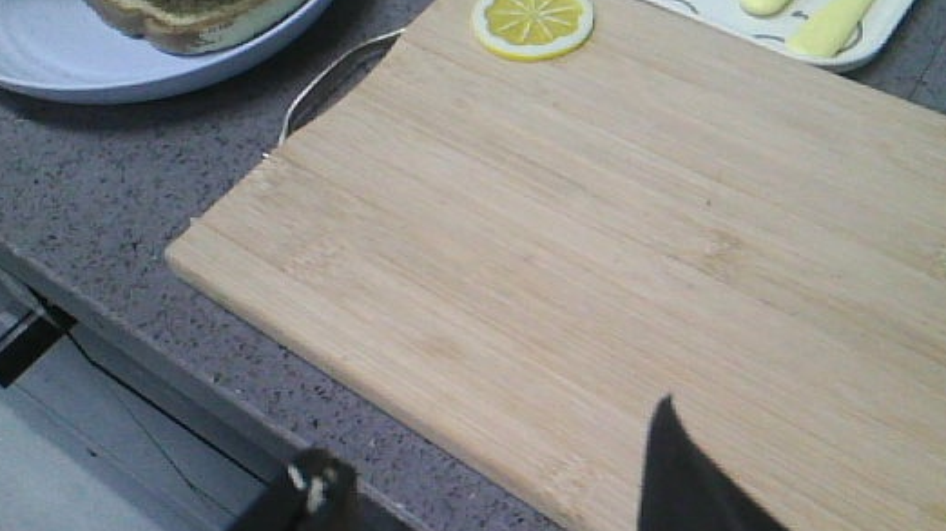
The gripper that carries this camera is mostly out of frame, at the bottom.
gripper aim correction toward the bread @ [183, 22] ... left 14.4cm, up 2.9cm
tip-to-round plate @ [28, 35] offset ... left 23.2cm, up 1.9cm, forward 36.8cm
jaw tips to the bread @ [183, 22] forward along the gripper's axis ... 34.0cm
